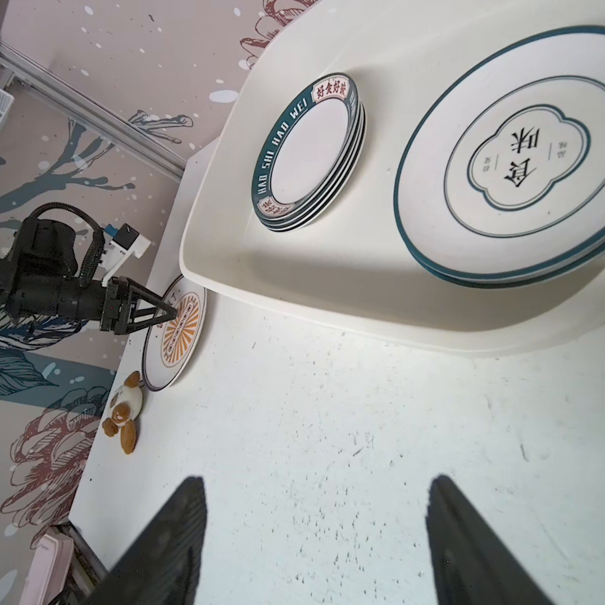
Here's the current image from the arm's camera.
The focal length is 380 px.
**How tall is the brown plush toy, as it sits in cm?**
3.9 cm.

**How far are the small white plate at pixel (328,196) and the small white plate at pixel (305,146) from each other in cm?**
10.1 cm.

